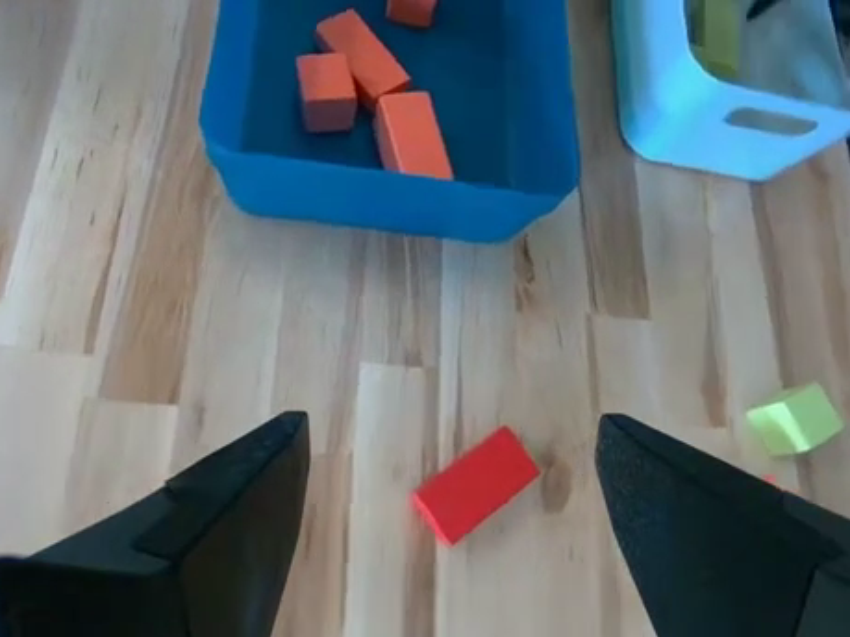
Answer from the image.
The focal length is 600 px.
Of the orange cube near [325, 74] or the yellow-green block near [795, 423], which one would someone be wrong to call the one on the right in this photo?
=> the orange cube
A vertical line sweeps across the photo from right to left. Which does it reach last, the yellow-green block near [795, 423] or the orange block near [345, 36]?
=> the orange block
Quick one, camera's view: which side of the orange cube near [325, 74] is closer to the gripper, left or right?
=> right
